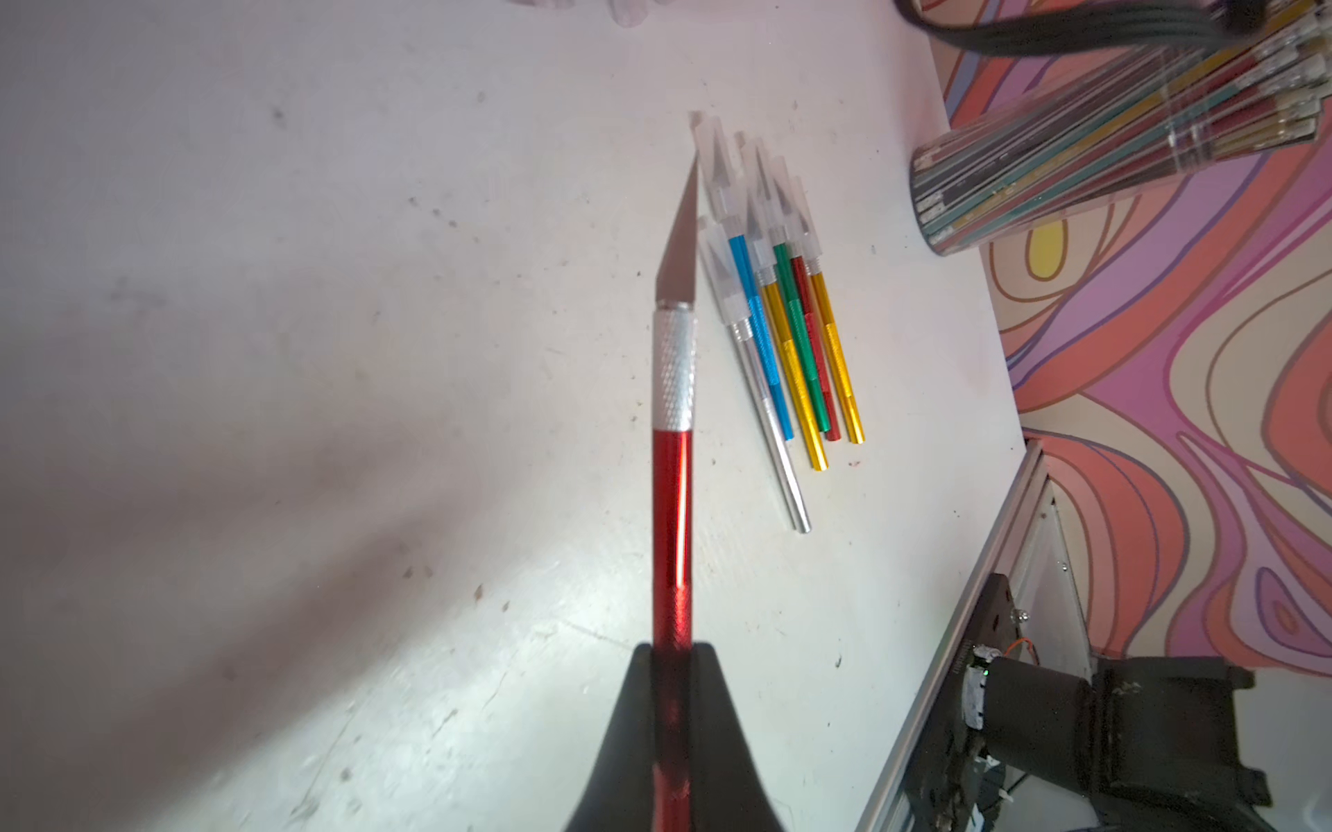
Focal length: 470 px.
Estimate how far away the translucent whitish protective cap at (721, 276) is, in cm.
19.4
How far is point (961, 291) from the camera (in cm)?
40.1
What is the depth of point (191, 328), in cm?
10.2
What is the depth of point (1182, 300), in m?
0.40
